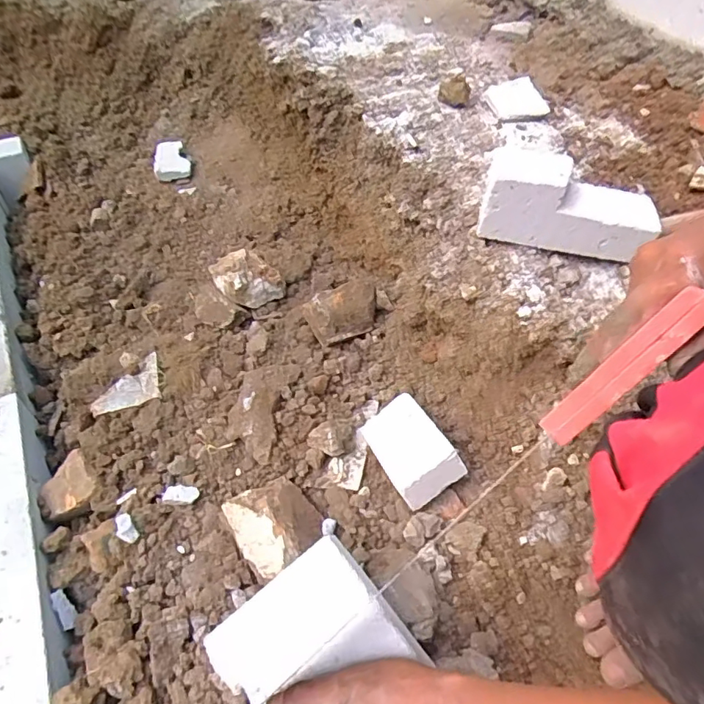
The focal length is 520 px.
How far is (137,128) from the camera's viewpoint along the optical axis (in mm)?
1153

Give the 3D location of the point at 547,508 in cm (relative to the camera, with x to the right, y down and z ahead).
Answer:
(20.3, 16.3, 53.9)

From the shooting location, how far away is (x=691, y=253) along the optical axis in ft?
0.935

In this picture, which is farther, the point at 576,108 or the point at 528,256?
the point at 576,108

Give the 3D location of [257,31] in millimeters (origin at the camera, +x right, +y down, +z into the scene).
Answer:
(-188, -636, 1028)

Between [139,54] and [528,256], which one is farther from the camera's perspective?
[139,54]

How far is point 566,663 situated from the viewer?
47.0 cm

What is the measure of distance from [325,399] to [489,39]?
78.8 cm

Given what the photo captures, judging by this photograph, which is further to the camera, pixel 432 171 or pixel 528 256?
pixel 432 171

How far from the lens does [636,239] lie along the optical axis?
0.588 meters

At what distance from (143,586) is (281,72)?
32.29 inches

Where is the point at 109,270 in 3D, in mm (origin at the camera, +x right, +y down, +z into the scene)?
(-426, -143, 909)

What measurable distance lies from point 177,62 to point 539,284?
1019 mm

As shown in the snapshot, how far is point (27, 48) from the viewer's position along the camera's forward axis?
1208 millimetres

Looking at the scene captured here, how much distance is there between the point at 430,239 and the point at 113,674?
23.43 inches

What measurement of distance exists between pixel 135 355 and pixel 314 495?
1.042ft

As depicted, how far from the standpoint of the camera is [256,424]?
0.614 metres

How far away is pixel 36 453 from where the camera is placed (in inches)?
27.96

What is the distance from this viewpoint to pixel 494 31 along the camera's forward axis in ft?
3.264

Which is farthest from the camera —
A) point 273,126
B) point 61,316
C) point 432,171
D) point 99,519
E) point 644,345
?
point 273,126

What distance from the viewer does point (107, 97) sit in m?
1.186

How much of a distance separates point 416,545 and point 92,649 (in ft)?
1.132

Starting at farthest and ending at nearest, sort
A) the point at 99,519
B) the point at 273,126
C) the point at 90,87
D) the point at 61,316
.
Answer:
the point at 90,87 → the point at 273,126 → the point at 61,316 → the point at 99,519
